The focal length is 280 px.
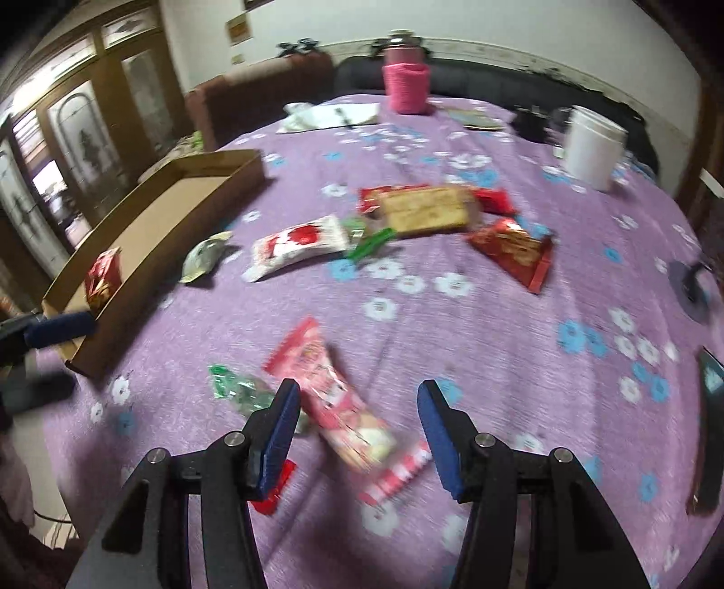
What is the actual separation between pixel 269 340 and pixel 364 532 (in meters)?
0.122

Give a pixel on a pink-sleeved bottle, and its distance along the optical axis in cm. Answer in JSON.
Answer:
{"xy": [406, 82], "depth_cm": 36.7}

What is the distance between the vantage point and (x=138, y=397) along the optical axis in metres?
0.147

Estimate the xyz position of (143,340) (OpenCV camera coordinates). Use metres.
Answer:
(-0.173, 0.022, 0.176)

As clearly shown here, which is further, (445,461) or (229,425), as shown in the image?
(229,425)

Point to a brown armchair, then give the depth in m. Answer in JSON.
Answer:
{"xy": [254, 98], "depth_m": 1.040}

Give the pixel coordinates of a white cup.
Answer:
(594,147)

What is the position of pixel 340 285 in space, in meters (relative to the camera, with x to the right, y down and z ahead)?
(-0.011, -0.019, 0.187)

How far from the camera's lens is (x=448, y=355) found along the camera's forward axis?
14.9cm

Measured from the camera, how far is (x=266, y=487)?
0.209ft

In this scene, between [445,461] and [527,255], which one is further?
[527,255]

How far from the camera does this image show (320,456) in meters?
0.124

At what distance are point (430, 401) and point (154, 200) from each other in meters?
0.455

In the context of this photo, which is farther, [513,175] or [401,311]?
[513,175]

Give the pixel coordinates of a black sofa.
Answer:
(480,84)

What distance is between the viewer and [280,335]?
6.62 inches

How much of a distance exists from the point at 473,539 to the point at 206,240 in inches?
10.00

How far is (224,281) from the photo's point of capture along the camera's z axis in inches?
8.01

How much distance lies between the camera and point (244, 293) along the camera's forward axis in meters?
0.193

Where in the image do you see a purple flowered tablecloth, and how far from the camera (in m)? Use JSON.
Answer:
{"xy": [475, 326], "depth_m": 0.157}

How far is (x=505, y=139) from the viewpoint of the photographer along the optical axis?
333mm

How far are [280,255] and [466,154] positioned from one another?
0.820 feet
